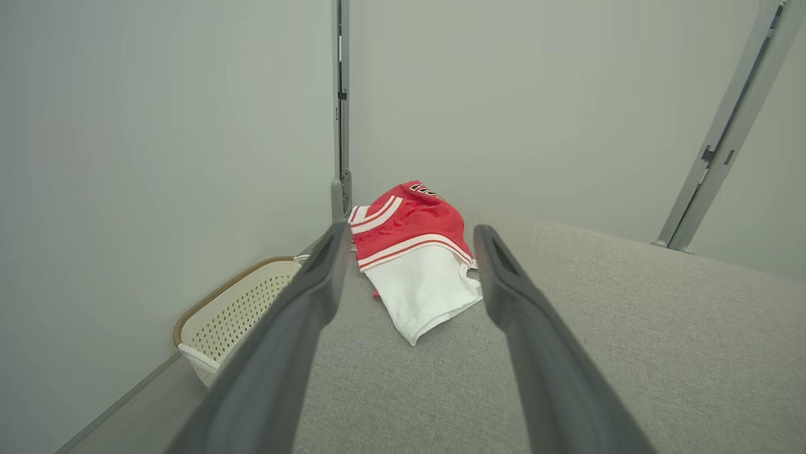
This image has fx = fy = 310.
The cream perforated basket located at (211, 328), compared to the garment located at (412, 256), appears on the left side in the image.
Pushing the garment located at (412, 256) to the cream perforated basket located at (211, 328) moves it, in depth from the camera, farther
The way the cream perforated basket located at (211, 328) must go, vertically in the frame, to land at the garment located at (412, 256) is up.
